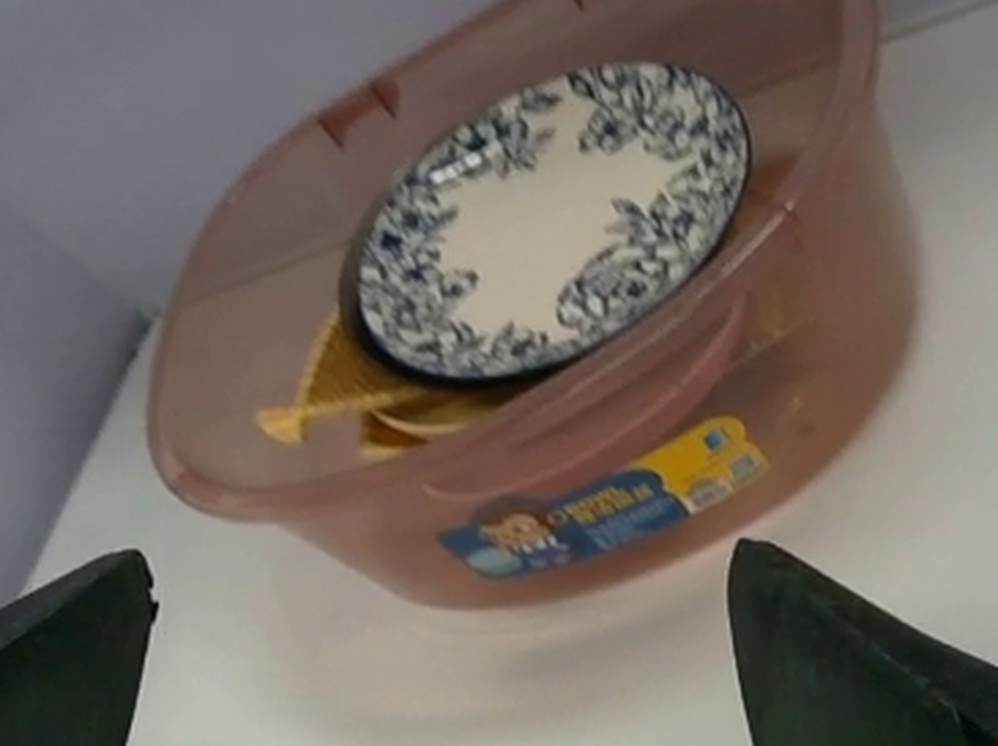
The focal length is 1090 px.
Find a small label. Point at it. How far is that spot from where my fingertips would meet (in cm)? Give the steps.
Where the fingertips would meet: pixel (437, 574), depth ~ 14.9 cm
Small label: pixel (515, 536), depth ~ 47.4 cm
Forward = object depth - fingertip depth = 47.4 - 14.9 = 32.5 cm
Right of the fingertips ~ 2.3 cm
Down from the fingertips ~ 2.5 cm
Straight-line distance = sqrt(forward**2 + right**2 + down**2) = sqrt(32.5**2 + 2.3**2 + 2.5**2) = 32.7 cm
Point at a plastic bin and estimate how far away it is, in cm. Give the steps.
Pixel: (654, 446)
Opposite edges: (220, 513), (872, 107)
Span in pixels = sqrt((872 - 220)**2 + (513 - 107)**2) = 768 px
Actual span ~ 31.1 cm
Distance from the camera = focal length * actual span / span in pixels = 1090 * 31.1 / 768 = 44.1 cm
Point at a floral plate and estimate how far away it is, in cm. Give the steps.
Pixel: (583, 195)
Opposite edges: (368, 344), (734, 100)
Span in pixels = sqrt((734 - 368)**2 + (344 - 100)**2) = 440 px
Actual span ~ 21.9 cm
Distance from the camera = focal length * actual span / span in pixels = 1090 * 21.9 / 440 = 54.3 cm
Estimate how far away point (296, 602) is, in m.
0.661
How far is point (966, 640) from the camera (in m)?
0.412
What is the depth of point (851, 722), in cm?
10.3
